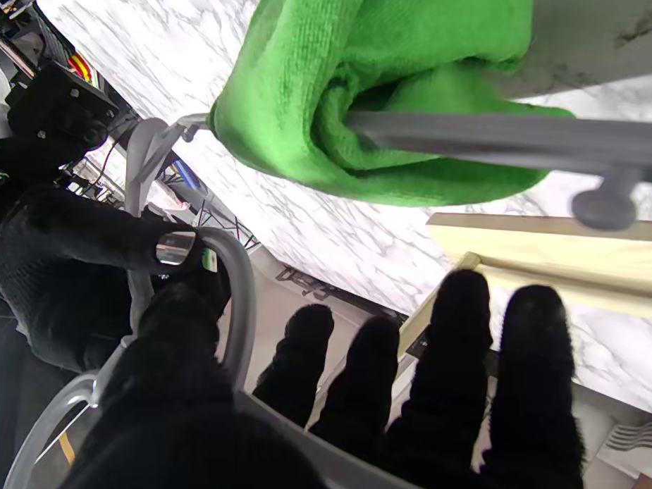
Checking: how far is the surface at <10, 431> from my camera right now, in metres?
4.091 meters from the camera.
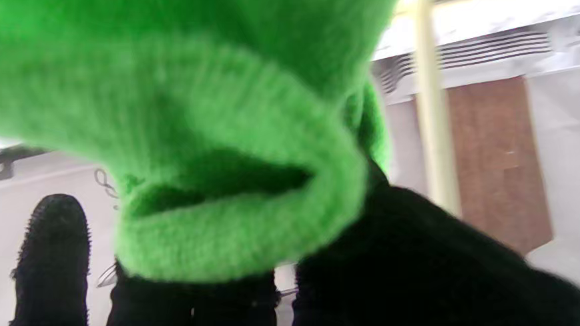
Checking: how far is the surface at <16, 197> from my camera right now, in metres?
0.437 meters from the camera.
